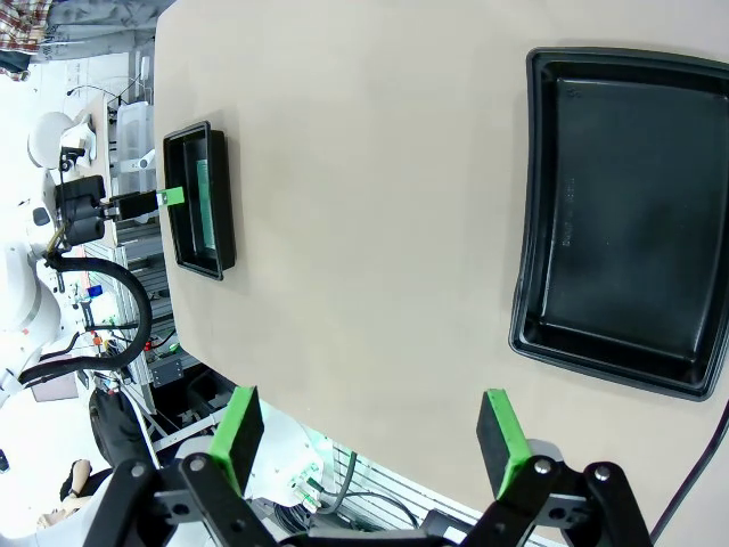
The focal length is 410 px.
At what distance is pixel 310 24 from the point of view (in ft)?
1.081

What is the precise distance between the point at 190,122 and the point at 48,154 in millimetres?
1398

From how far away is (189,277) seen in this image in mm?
595

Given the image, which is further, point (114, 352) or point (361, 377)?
point (114, 352)

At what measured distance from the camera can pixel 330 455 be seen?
0.685 meters

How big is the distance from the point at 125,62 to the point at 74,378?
2.431m

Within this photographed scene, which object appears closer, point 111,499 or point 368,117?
point 111,499

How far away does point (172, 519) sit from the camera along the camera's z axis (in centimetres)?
8.9

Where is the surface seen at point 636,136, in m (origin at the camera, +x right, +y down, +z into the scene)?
(0.163, -0.089, 0.194)

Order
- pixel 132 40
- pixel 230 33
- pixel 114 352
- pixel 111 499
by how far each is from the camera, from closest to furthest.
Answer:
1. pixel 111 499
2. pixel 230 33
3. pixel 114 352
4. pixel 132 40

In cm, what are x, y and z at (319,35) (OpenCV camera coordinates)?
(-4.1, -22.9, 32.6)

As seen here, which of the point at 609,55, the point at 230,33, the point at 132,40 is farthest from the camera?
the point at 132,40

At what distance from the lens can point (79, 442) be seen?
2249 millimetres

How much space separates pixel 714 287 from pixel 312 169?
0.340 m

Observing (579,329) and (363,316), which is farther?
(363,316)

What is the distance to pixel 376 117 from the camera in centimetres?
31.3

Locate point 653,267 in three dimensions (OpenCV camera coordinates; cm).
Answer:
(17.8, -1.1, 20.7)

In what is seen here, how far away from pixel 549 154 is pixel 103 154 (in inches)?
59.83

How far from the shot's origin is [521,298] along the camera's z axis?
23.8cm

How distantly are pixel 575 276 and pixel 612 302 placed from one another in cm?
3.0

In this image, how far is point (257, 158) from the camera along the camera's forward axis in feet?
1.378

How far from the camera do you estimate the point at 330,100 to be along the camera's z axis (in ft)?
1.108

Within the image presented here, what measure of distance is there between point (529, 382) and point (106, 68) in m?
3.480
